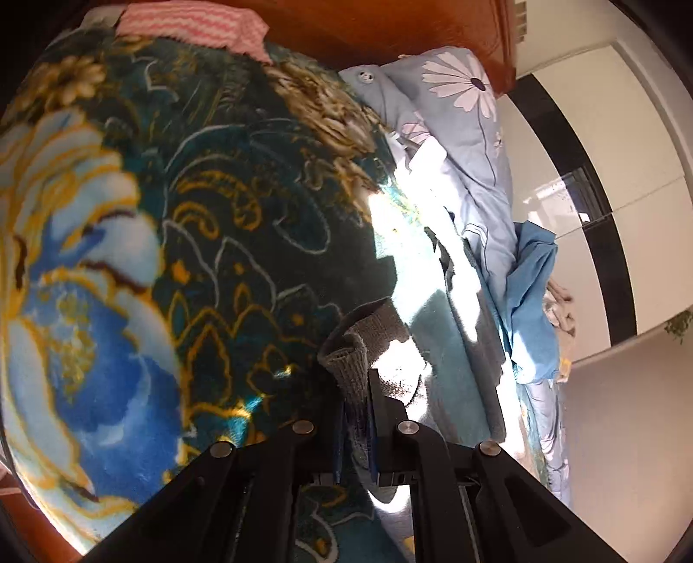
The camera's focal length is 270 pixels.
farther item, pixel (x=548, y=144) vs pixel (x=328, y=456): pixel (x=548, y=144)
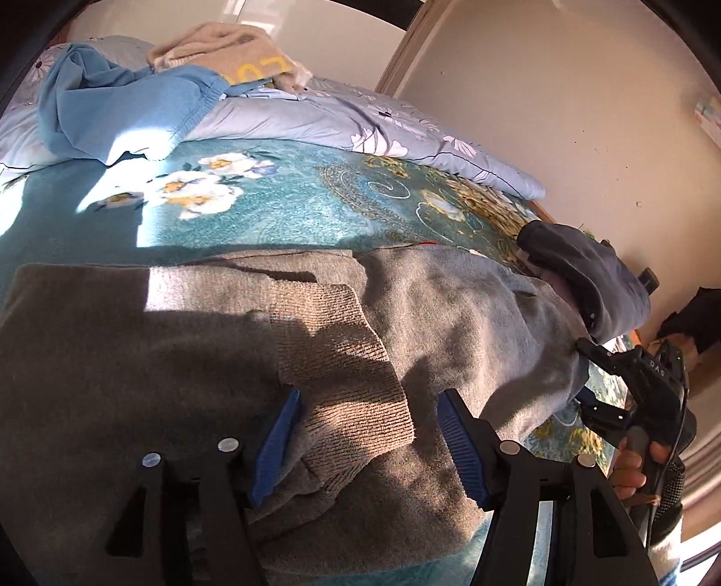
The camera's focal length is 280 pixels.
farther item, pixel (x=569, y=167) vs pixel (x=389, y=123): pixel (x=569, y=167)
